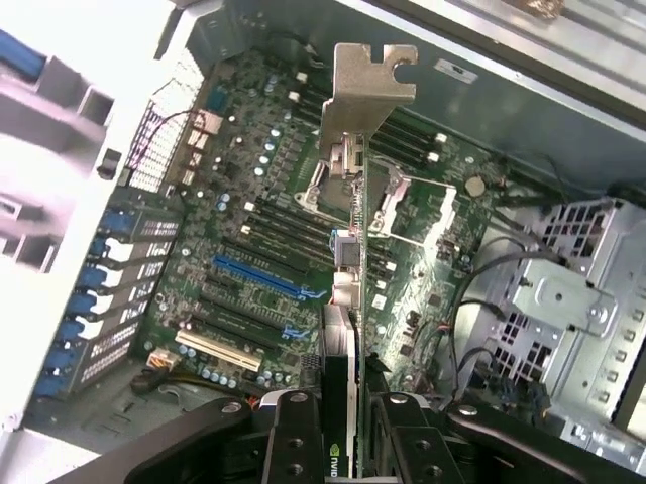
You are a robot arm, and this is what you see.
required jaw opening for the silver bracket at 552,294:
5 cm
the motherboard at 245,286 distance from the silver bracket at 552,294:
28 cm
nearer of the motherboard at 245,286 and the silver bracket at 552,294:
the silver bracket
